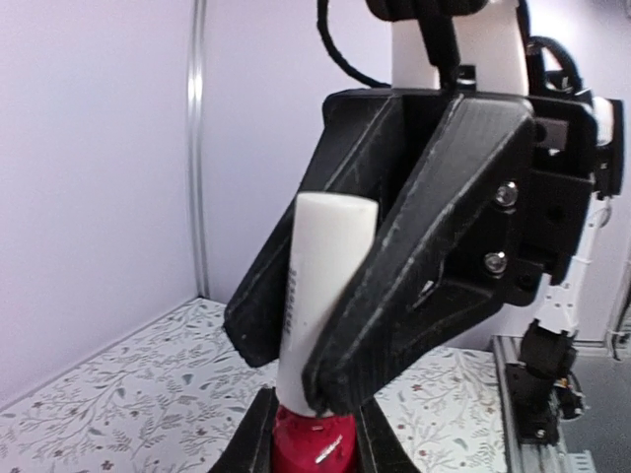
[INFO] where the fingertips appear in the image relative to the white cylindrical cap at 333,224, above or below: below
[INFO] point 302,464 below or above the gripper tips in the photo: below
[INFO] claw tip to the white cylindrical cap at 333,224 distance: 6.5 centimetres
